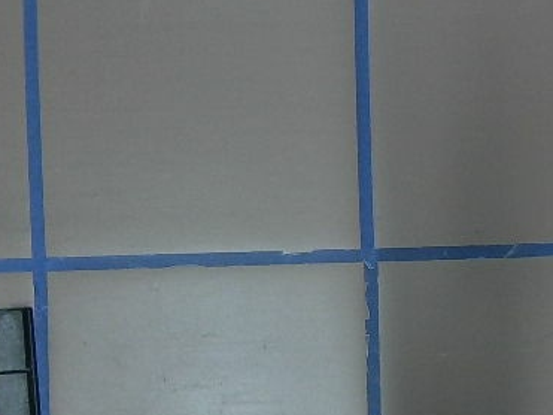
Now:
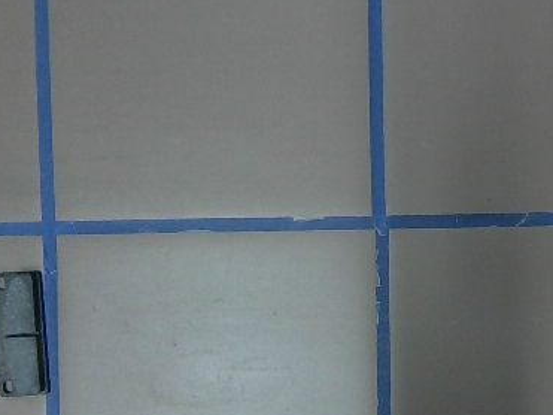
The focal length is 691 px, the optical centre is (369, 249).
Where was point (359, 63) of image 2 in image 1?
[347, 97]
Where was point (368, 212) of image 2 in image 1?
[357, 245]
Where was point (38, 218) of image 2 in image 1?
[28, 255]
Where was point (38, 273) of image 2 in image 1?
[28, 310]
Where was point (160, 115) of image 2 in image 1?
[149, 151]
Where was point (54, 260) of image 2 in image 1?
[44, 296]
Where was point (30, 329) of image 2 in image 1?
[21, 365]
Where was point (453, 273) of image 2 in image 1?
[443, 305]
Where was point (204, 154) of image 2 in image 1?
[194, 189]
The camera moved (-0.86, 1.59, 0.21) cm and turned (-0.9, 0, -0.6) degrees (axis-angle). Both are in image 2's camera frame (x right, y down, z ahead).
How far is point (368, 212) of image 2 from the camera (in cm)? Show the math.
Same point in image 1: (357, 245)
Lens distortion: small
Without the rotation = (357, 245) rotated by (0.9, 0, 0.6) degrees = (357, 234)
Parallax in y = 234 - 212 = 22 px
Pixels from centre = 234 - 249 = -15 px
Depth = (focal length * move down - pixels from centre * move ahead) / parallax = (691 * 1.59 - (-15) * 0.21) / 22 = (1098.69 - (-3.15)) / 22 = 1101.84 / 22 = 50.1 cm
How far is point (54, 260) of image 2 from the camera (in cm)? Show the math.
Same point in image 1: (44, 296)
Lens distortion: small
Without the rotation = (44, 296) rotated by (0.9, 0, 0.6) degrees = (44, 282)
Parallax in y = 282 - 260 = 22 px
Pixels from centre = 282 - 249 = 33 px
Depth = (focal length * move down - pixels from centre * move ahead) / parallax = (691 * 1.59 - 33 * 0.21) / 22 = (1098.69 - 6.93) / 22 = 1091.76 / 22 = 49.6 cm
